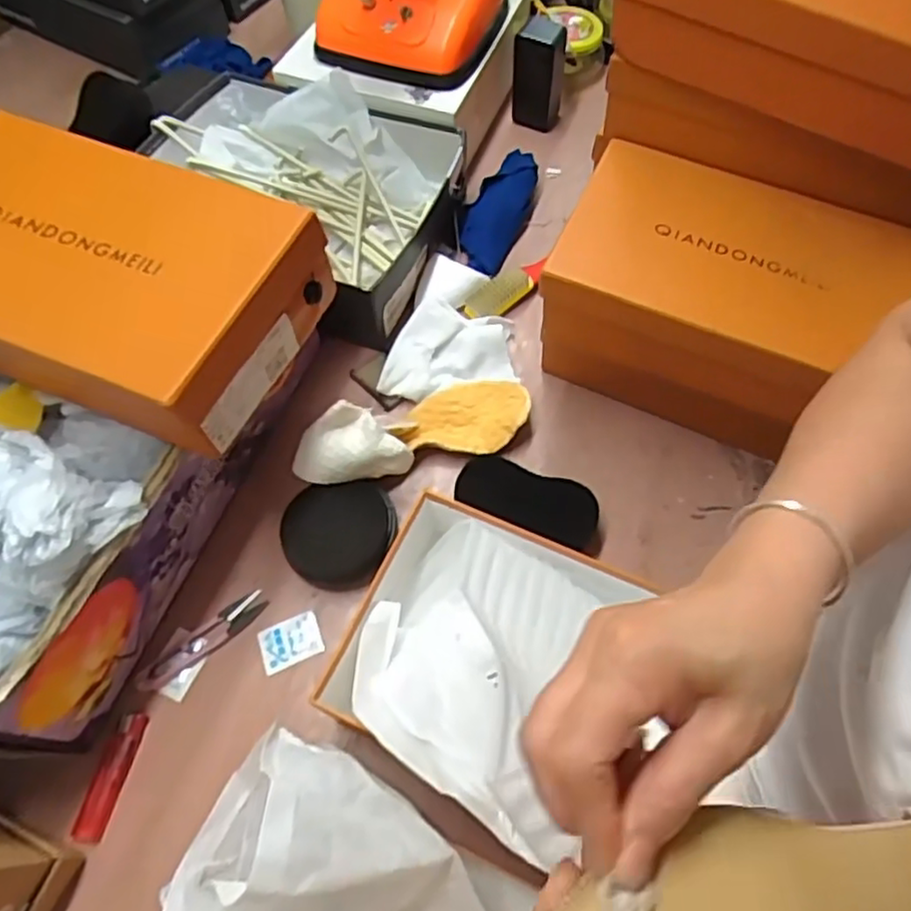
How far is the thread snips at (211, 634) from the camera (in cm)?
54.6
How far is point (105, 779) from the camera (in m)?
0.48
